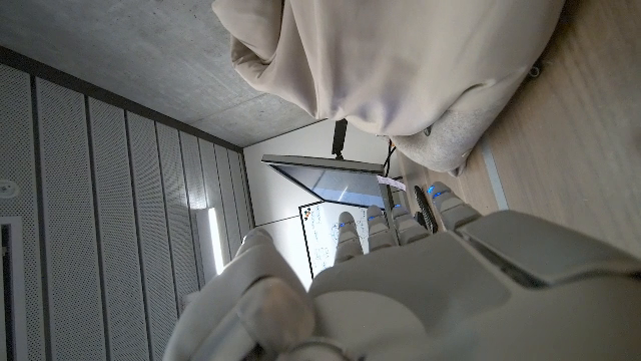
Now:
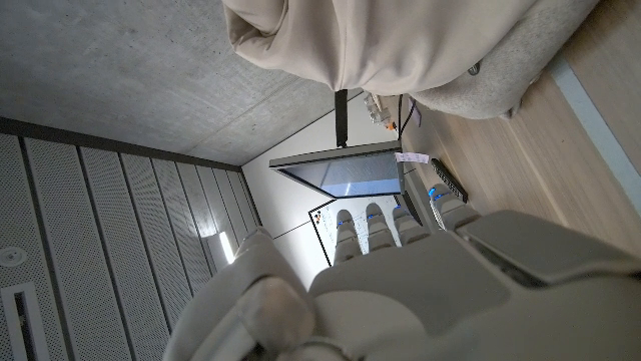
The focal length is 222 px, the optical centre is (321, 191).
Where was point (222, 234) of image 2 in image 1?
[212, 209]
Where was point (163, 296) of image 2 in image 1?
[143, 257]
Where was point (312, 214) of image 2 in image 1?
[302, 209]
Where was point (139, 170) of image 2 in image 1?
[142, 131]
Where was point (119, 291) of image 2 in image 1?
[102, 243]
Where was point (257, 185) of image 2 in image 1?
[255, 170]
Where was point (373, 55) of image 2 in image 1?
[341, 104]
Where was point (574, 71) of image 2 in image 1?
[493, 157]
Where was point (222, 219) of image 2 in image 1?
[214, 195]
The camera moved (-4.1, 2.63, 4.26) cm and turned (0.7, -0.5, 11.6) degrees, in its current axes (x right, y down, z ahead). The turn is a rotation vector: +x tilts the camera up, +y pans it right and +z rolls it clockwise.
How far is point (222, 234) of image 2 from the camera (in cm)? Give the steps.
Match in image 1: (212, 209)
Lens distortion: small
Without the rotation = (212, 209) rotated by (-0.7, 0.5, -11.6) degrees = (220, 233)
Parallax in x = 220 - 222 = -2 px, too small to triangulate
Depth by eye ≈ 180.5 cm
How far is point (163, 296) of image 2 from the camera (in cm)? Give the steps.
Match in image 1: (143, 257)
Lens distortion: small, but non-square pixels can throw off triangulation
Depth by eye ≈ 133.2 cm
